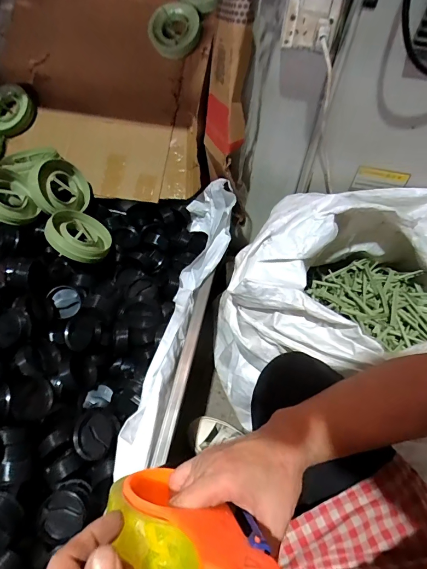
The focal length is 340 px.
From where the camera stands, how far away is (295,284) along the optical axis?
54.0 cm

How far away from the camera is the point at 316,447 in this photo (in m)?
0.281

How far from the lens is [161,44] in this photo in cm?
86.7

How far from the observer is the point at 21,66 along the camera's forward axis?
903 millimetres

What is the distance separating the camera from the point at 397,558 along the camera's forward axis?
0.304 m

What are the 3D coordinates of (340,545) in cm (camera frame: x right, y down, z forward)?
(11.3, 23.3, 30.4)

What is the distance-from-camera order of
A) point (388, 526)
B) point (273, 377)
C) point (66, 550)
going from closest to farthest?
point (66, 550)
point (388, 526)
point (273, 377)

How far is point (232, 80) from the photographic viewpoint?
583 millimetres

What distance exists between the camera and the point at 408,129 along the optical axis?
0.580 metres

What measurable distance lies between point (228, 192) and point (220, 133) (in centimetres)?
11.6

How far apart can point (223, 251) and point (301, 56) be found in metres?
0.368

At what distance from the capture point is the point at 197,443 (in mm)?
674

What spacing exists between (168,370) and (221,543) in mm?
361

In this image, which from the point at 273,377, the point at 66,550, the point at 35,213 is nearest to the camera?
the point at 66,550

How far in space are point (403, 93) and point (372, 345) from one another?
0.395 meters

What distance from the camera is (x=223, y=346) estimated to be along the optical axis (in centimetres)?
75.3

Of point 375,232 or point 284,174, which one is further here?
point 284,174

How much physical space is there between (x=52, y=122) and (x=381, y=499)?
3.234 feet

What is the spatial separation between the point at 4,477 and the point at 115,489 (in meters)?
0.328

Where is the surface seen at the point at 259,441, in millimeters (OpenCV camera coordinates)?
(37, 127, 273)

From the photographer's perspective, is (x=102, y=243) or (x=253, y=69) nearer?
(x=253, y=69)

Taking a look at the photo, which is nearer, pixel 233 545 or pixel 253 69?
pixel 233 545

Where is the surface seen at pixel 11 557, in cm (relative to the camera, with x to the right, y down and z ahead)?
(-26.2, 35.4, 44.1)
